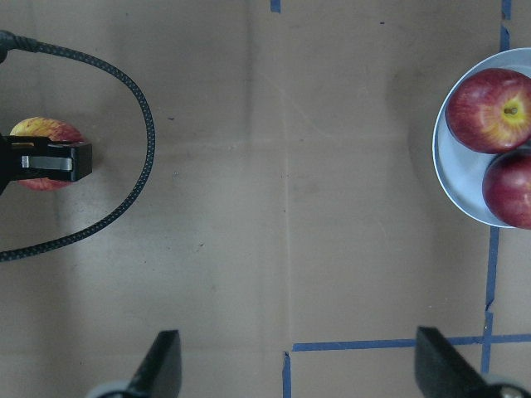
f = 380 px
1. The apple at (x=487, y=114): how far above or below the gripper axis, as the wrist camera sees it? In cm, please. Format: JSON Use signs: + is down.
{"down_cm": -11.7}
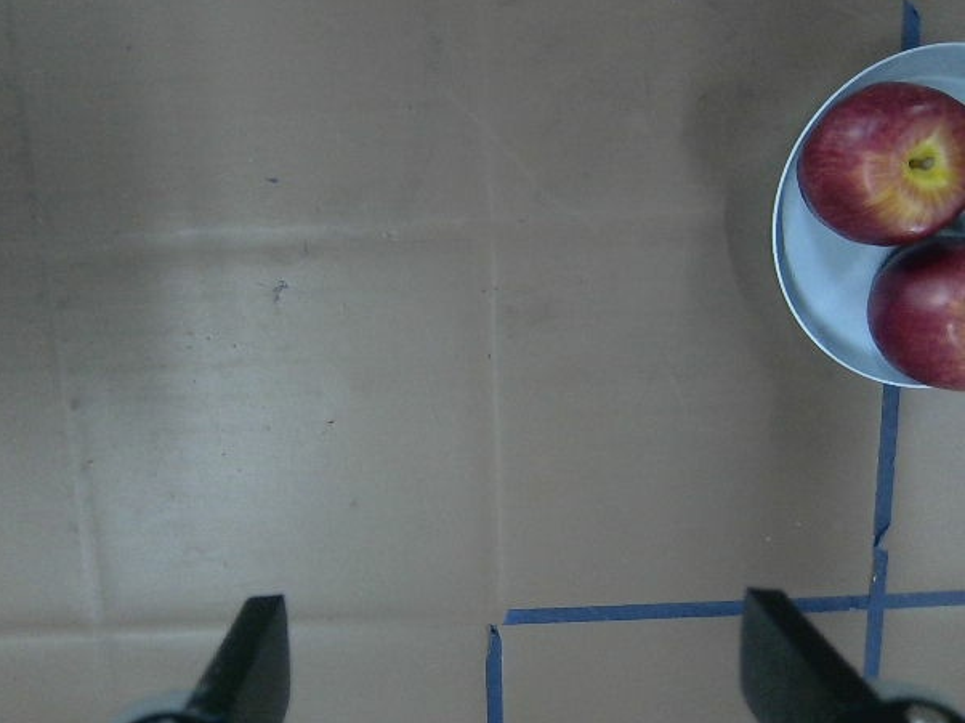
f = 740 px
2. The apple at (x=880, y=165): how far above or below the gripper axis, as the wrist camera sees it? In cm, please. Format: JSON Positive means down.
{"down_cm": -12.3}
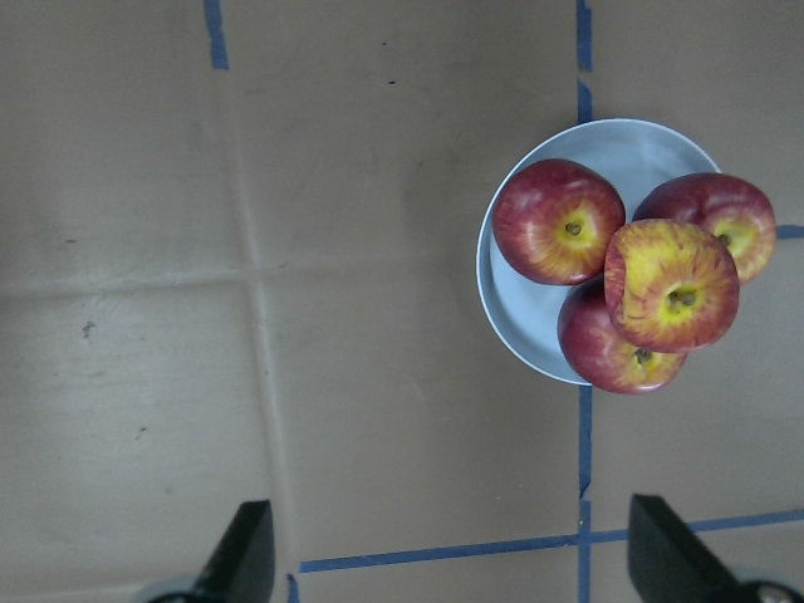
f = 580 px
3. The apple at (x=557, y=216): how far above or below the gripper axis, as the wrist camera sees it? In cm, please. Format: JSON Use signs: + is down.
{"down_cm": -9.1}
